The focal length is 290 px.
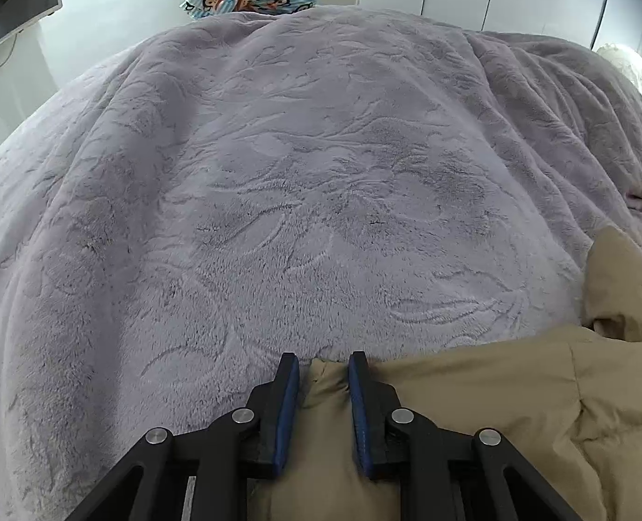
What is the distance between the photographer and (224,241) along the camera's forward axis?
0.412ft

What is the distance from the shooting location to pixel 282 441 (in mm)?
65

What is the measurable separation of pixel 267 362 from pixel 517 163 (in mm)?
241

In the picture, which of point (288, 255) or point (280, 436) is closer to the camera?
point (280, 436)

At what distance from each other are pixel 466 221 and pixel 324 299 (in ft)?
0.292

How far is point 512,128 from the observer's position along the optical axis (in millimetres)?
222

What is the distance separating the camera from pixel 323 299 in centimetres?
11.2

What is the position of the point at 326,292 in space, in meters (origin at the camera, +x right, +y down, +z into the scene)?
(0.002, 0.013, 0.114)

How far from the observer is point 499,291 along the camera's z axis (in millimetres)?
118

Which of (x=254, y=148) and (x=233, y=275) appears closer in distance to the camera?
(x=233, y=275)

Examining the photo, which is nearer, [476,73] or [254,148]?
[254,148]

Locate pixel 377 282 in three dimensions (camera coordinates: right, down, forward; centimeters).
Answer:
(2.3, 0.9, 11.7)

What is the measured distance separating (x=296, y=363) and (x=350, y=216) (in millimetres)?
73

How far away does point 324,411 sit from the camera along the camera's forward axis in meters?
0.085

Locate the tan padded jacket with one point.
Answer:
(484, 412)

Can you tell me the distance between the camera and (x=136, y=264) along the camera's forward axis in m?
0.118

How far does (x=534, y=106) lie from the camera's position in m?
0.237

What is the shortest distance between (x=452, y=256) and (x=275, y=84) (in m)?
0.196
